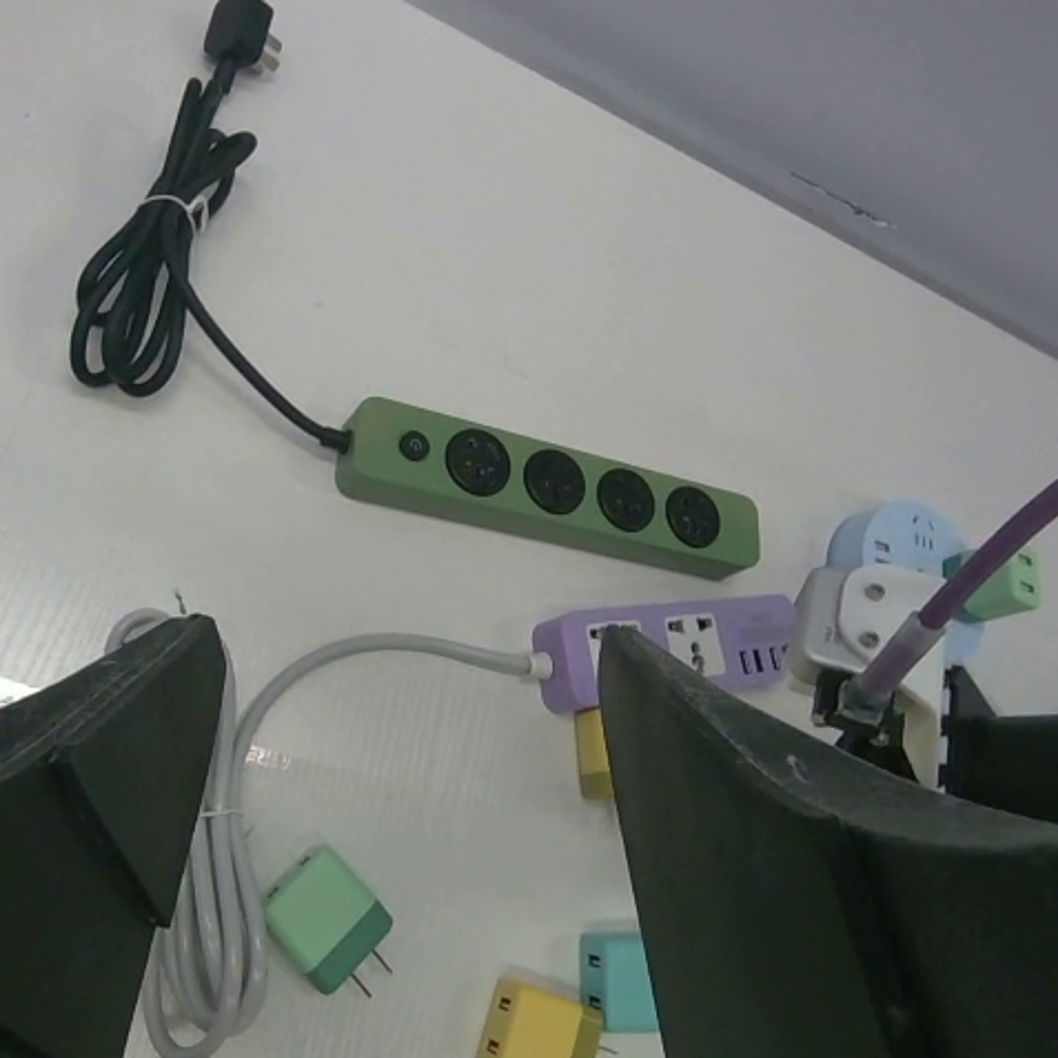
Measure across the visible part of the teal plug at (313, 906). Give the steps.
Actual size ≈ 4.8 cm
Edges: (285, 875), (362, 961)
Size in the image = √((362 − 285)² + (961 − 875)²) = 115 px
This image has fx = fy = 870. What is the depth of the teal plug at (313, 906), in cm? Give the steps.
Distance from the camera = focal length × actual size ÷ size in the image = 870 × 4.8 ÷ 115 = 36.3 cm
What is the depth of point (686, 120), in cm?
64.7
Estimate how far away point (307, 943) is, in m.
0.352
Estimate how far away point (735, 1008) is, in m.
0.081
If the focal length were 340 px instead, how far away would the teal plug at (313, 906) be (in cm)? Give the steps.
Distance from the camera = focal length × actual size ÷ size in the image = 340 × 4.8 ÷ 115 = 14.2 cm
